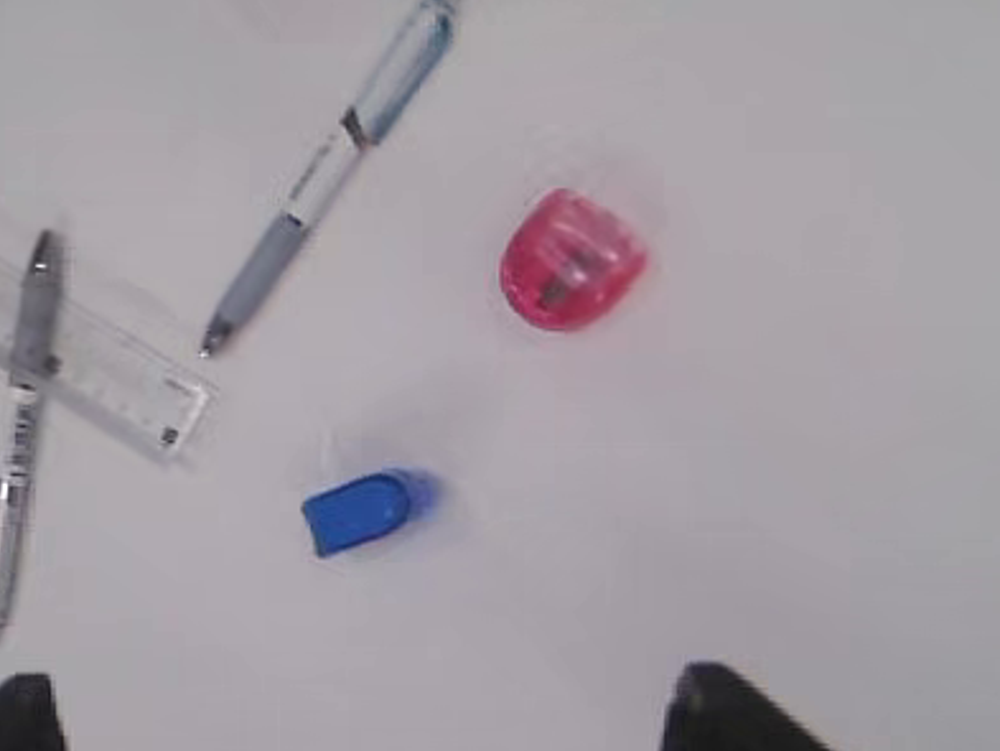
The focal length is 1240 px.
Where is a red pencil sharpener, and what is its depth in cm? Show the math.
Location: (573, 260)
Edge pixels: (527, 317), (610, 213)
Size in pixels = sqrt((610 - 527)^2 + (317 - 213)^2) = 133 px
Real size: about 4.0 cm
Distance from the camera = focal length * real size / size in pixels = 1240 * 4.0 / 133 = 37.3 cm
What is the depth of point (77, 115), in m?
0.44
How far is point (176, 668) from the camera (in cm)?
42.8
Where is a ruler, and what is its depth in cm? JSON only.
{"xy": [115, 378], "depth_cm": 43.4}
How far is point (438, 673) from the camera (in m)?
0.40
